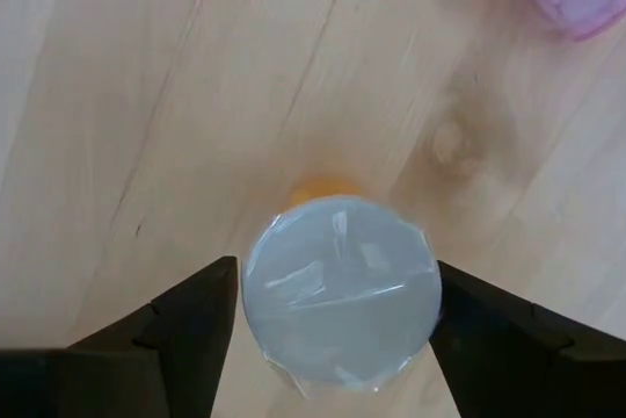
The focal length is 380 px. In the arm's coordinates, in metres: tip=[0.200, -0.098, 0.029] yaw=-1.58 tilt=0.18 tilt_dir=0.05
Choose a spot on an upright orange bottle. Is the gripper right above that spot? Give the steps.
Upright orange bottle: at (339, 304)
Where the gripper would land: (324, 278)
Offset right in the picture ≈ 0.002 m
Offset up in the picture ≈ 0.002 m
Picture right, in the arm's axes = (cos(yaw), sin(yaw)) = (cos(-1.58), sin(-1.58)) = (-0.009, -1.000)
Picture up, in the arm's axes = (-sin(yaw), cos(yaw)) = (1.000, -0.009)
Move = offset right × picture right + offset up × picture up = 0.002 × (-0.009, -1.000) + 0.002 × (1.000, -0.009) = (0.002, -0.002) m
New position = tip + move = (0.200, -0.098) + (0.002, -0.002) = (0.202, -0.100) m
Distance to move = √(0.002² + (-0.002)²) = 0.003 m
Lined up (within 0.02 m)? 0.003 < 0.02, so yes
